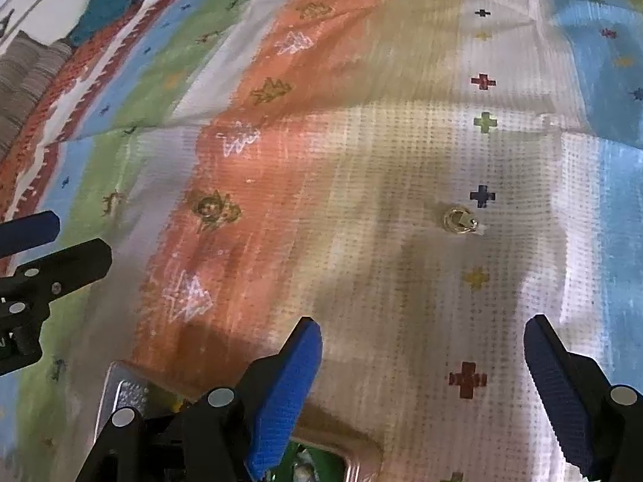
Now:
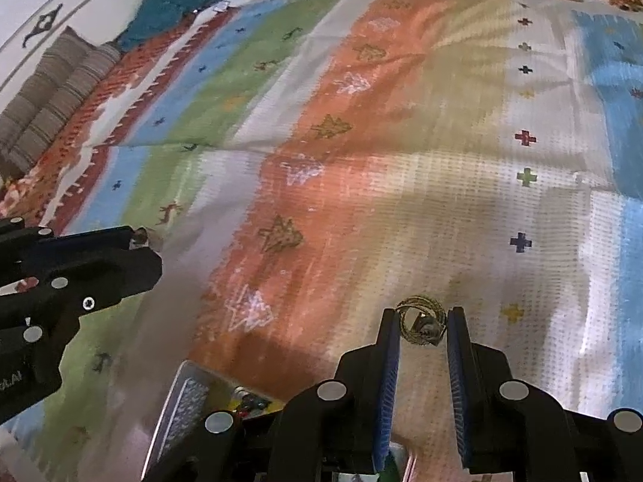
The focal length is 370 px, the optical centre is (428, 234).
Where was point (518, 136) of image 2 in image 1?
[475, 80]
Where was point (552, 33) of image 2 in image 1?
out of view
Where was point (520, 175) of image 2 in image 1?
[477, 121]
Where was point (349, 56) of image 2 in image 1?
[291, 16]
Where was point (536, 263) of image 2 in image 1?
[502, 218]
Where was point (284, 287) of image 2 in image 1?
[222, 269]
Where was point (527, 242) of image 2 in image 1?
[490, 195]
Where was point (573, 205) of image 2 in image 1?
[542, 149]
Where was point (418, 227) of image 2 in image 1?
[364, 189]
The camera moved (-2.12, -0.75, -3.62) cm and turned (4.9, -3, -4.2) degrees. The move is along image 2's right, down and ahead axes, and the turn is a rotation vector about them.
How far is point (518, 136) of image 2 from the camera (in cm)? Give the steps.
Same point in image 1: (475, 80)
Lens distortion: too large to triangulate
Estimated depth ≈ 32.9 cm
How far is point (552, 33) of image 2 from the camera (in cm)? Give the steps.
Same point in image 1: out of view, so can't triangulate
Estimated depth ≈ 42.7 cm
